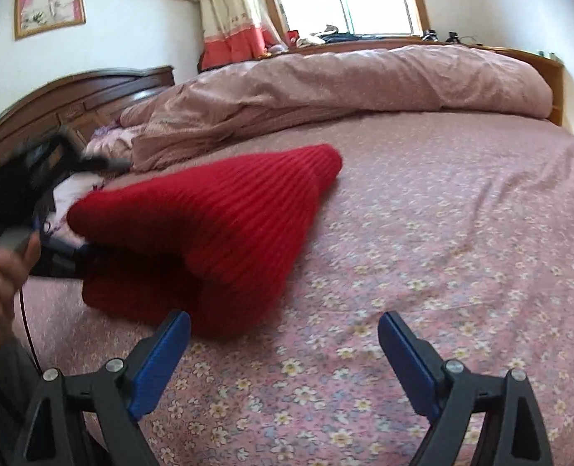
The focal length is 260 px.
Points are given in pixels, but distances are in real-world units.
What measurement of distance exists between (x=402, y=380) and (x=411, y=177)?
25.7 cm

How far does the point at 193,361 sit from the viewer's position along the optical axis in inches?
5.86

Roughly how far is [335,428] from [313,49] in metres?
2.448

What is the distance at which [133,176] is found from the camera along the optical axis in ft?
2.175

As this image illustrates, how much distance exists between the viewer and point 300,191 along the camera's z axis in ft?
0.622

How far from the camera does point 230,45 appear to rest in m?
1.984

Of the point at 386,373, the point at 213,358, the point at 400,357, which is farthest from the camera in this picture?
the point at 213,358

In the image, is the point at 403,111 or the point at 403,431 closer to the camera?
the point at 403,431

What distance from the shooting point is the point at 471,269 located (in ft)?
0.495

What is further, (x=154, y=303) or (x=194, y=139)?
(x=194, y=139)

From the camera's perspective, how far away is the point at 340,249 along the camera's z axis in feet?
0.677

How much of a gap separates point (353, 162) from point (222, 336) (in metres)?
0.285

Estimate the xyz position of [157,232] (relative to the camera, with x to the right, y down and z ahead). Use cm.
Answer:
(-7.5, -0.1, 13.3)

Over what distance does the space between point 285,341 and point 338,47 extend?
2.373 meters

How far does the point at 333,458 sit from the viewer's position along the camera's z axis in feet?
0.278

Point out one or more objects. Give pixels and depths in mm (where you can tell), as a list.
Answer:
- garment [218,224]: 124 mm
- bunched pink duvet [335,83]: 489 mm
- pillow [106,145]: 729 mm
- dark wooden headboard [85,95]

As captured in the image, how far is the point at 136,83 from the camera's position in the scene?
54.16 inches

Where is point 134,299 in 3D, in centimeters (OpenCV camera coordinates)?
(-12.2, 5.2, 17.3)
